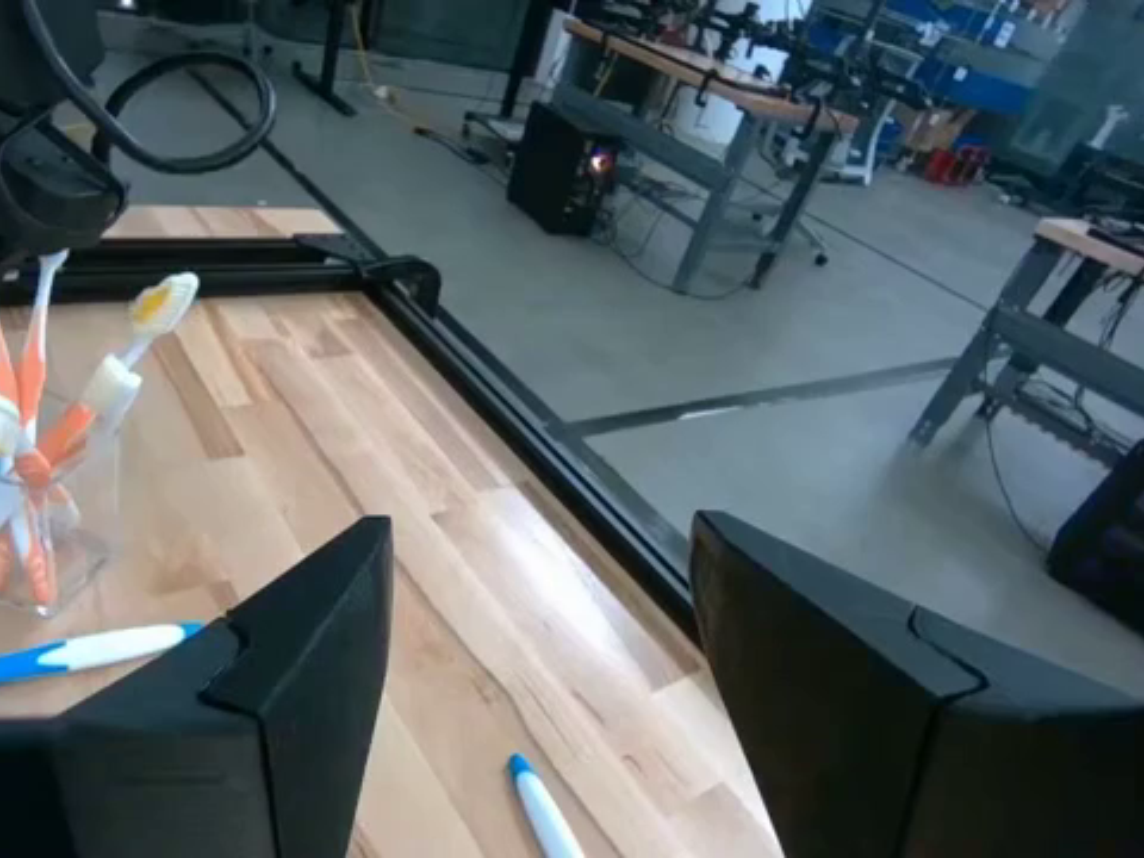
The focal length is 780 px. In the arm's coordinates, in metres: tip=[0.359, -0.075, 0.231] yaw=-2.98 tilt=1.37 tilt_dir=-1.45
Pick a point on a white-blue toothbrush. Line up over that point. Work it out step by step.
White-blue toothbrush: at (108, 647)
Spot straight below the gripper: below the picture
Error right in the picture ≈ -0.133 m
Error up in the picture ≈ 0.156 m
Picture right, in the arm's axes = (cos(yaw), sin(yaw)) = (cos(-2.98), sin(-2.98)) = (-0.987, -0.161)
Picture up, in the arm's axes = (-sin(yaw), cos(yaw)) = (0.161, -0.987)
Move = error right * picture right + error up * picture up = -0.133 * (-0.987, -0.161) + 0.156 * (0.161, -0.987) = (0.156, -0.133) m
New position = tip + move = (0.359, -0.075) + (0.156, -0.133) = (0.515, -0.208) m
Length of the move = sqrt(0.156^2 + (-0.133)^2) = 0.205 m
Lined up before moving (within 0.02 m)? 0.205 >= 0.02, so no
